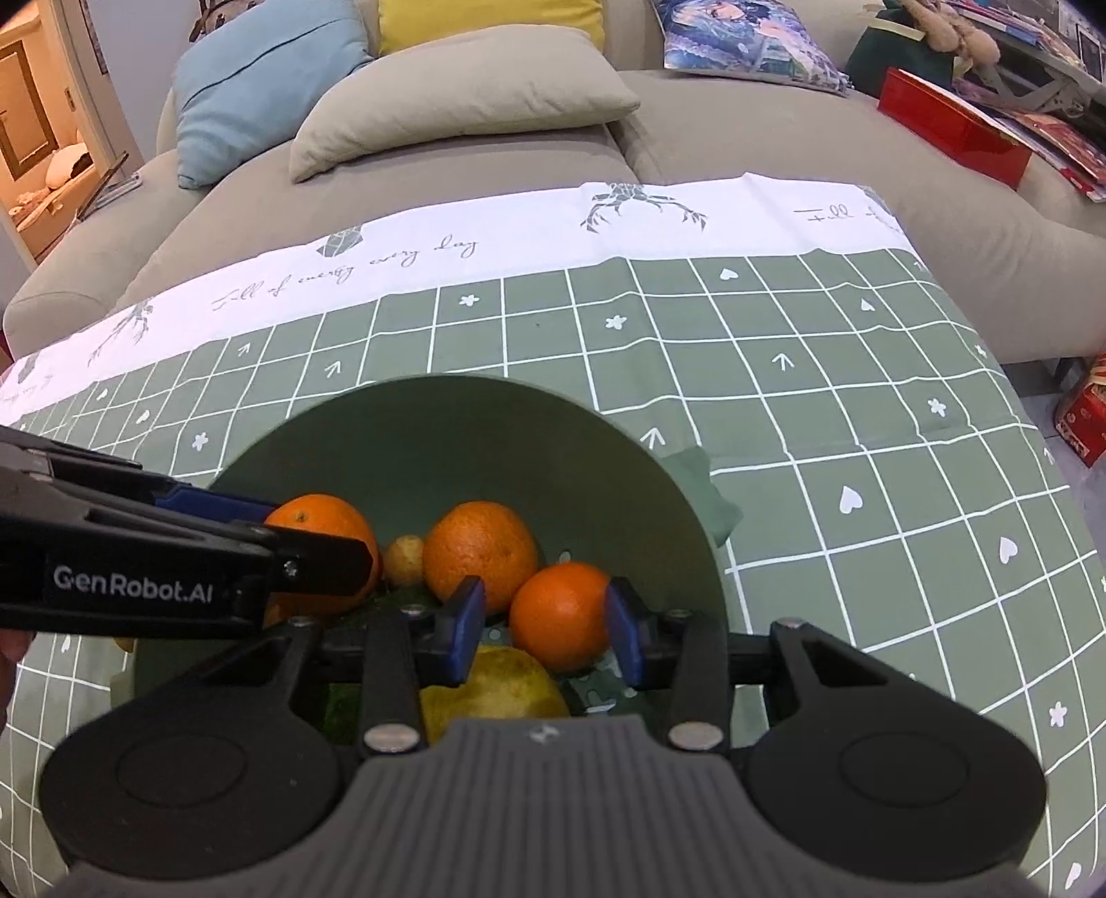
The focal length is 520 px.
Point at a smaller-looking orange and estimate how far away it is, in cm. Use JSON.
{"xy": [560, 614], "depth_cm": 17.3}
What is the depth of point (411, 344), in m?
0.326
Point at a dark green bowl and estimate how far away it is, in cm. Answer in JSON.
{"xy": [450, 429], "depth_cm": 19.8}
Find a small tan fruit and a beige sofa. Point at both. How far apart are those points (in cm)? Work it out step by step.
Small tan fruit: at (405, 560), depth: about 20.8 cm
Beige sofa: at (760, 139), depth: about 50.2 cm
Offset in the image plane: about 54.4 cm
Depth offset = 50.2 - 20.8 = 29.4 cm
Distance = sqrt(offset in the image plane^2 + depth offset^2) = sqrt(54.4^2 + 29.4^2) = 61.8 cm
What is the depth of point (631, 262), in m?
0.358
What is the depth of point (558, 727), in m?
0.056
